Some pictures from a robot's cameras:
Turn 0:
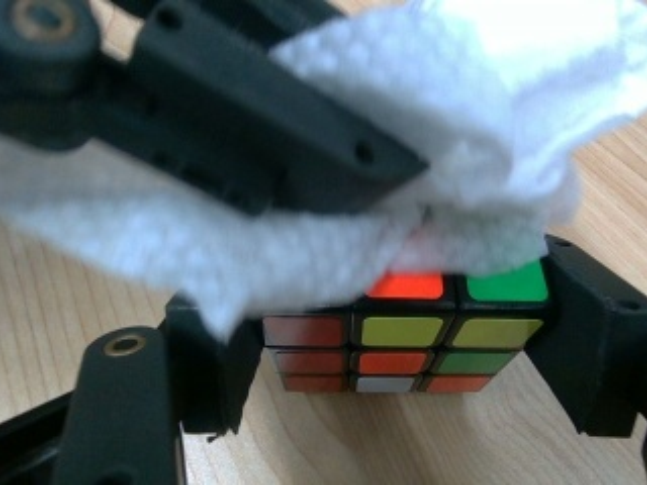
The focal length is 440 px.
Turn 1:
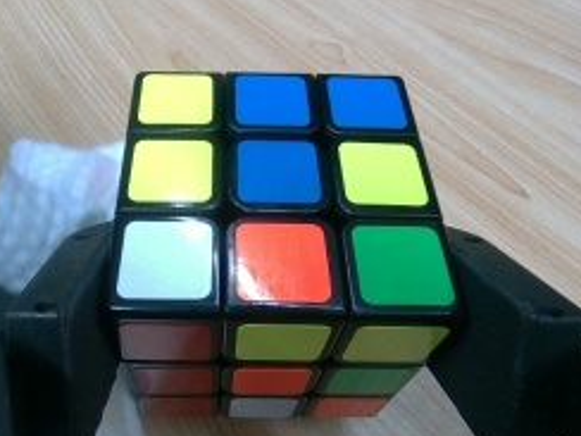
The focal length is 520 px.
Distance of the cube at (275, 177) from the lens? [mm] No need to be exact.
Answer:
83
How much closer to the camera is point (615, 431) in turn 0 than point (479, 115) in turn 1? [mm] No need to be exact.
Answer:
156
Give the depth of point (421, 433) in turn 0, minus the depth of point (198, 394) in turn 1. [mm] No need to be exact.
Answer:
29
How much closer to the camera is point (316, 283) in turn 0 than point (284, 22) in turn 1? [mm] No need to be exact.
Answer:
179
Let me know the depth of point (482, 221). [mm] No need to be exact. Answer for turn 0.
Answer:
75
